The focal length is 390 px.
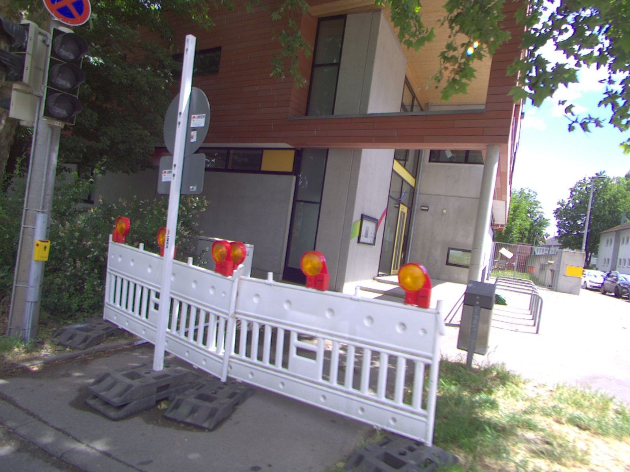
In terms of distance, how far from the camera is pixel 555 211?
219 ft

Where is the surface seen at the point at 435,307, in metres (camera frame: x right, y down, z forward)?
(0.84, 0.48, 2.69)

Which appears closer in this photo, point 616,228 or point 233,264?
point 233,264

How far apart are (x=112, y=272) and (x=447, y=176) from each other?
13.5 meters

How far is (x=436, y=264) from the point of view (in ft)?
50.5

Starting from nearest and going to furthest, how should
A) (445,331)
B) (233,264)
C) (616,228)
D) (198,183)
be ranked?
(198,183) → (233,264) → (445,331) → (616,228)

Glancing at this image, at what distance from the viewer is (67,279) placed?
184 inches

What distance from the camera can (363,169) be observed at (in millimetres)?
10215

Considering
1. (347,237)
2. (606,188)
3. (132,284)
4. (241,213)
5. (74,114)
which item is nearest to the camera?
(74,114)

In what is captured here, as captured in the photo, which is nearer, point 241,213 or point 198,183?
point 198,183

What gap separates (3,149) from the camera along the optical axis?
21.7 ft

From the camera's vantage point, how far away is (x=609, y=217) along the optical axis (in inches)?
2330

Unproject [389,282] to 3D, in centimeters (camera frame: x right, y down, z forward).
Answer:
(231, 139, 1198)

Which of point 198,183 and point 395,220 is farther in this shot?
point 395,220

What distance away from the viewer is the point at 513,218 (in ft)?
112

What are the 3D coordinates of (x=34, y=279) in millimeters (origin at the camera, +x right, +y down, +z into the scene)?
(-2770, 410, 3854)

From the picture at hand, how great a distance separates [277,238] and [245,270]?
7.46 m

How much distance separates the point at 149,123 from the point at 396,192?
1026 centimetres

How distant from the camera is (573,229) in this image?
6226cm

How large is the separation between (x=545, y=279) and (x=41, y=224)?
26156 mm

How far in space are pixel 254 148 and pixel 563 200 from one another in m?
69.0

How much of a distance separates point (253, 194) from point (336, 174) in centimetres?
266

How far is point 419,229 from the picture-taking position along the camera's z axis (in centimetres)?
1576
